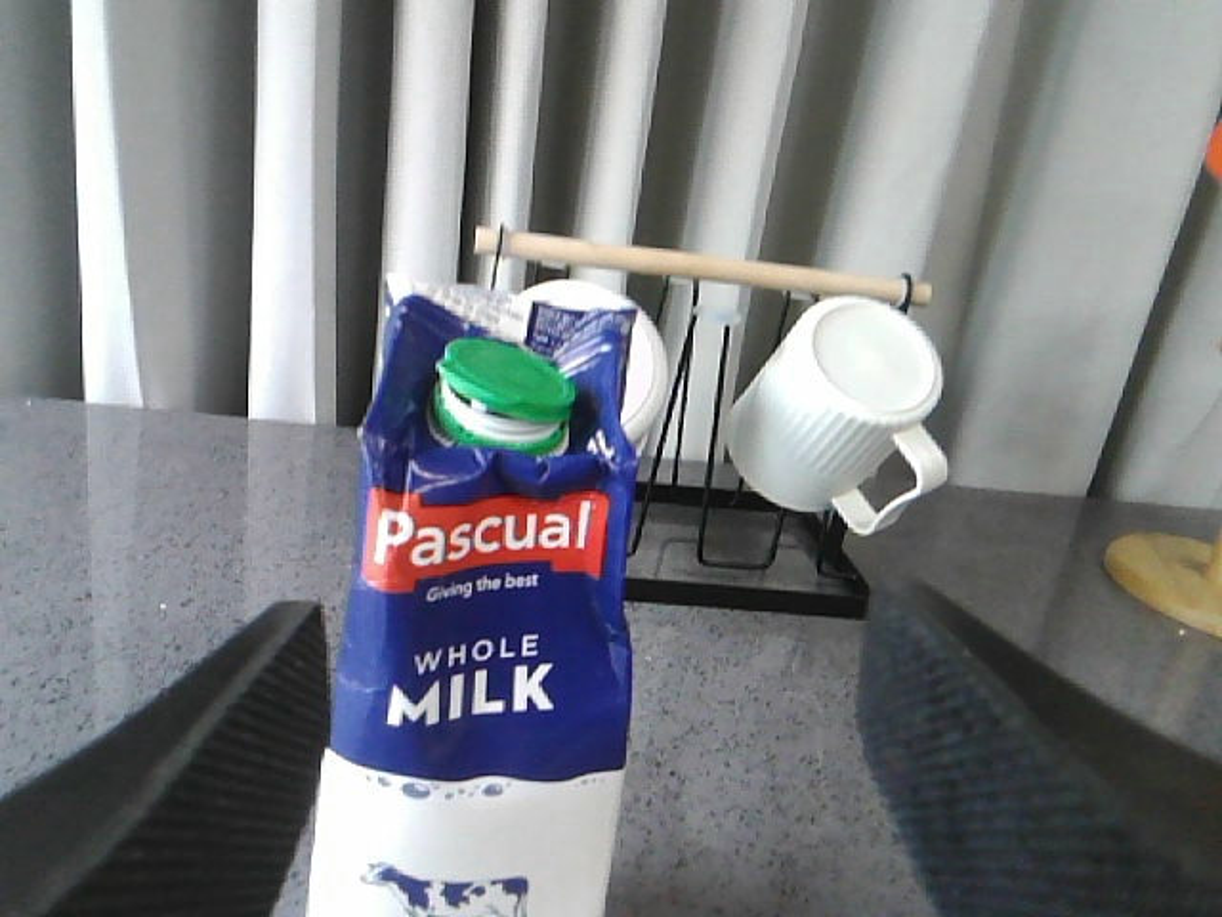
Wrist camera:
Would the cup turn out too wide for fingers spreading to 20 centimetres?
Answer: No
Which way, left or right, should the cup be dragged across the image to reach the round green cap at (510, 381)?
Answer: Left
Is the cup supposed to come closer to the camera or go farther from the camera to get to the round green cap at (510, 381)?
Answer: Closer
